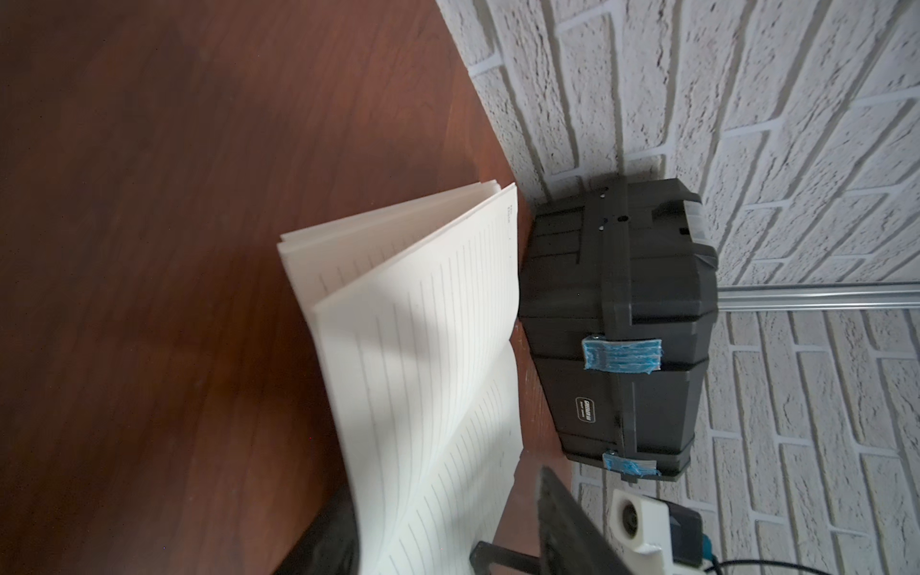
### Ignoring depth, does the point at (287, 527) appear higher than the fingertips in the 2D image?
No.

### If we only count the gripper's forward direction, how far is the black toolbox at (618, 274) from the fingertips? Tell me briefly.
Around 207 millimeters forward.

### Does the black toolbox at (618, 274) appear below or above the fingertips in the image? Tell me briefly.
The black toolbox at (618, 274) appears above the fingertips in the image.

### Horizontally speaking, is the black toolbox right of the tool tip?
yes

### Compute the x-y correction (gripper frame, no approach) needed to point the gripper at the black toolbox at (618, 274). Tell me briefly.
Move 150 millimeters right and 27 millimeters down.

